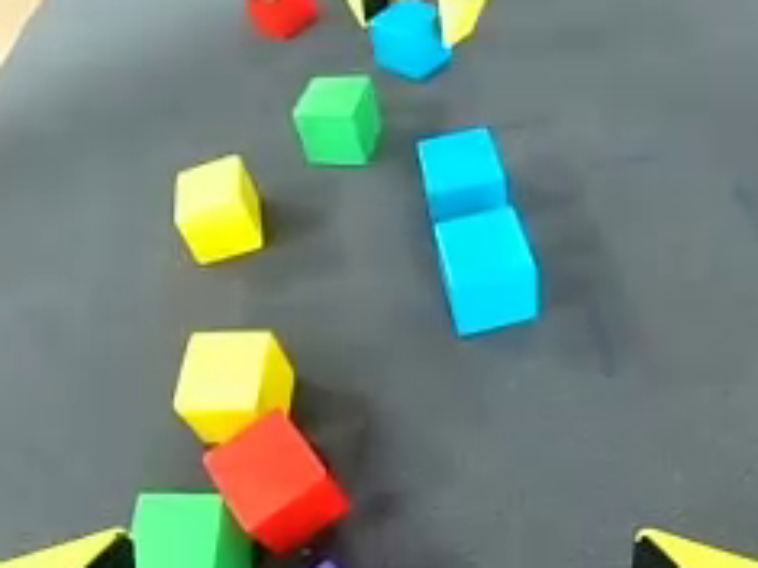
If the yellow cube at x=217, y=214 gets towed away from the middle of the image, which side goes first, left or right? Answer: left
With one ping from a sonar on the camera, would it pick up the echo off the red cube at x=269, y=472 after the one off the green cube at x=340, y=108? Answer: no
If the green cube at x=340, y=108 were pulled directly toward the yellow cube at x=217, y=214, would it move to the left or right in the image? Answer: left
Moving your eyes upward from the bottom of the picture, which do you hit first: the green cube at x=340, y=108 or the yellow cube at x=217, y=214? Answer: the yellow cube
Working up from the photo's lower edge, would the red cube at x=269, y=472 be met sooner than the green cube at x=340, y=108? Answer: yes
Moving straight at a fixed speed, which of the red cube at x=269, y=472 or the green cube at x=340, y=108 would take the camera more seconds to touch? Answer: the green cube
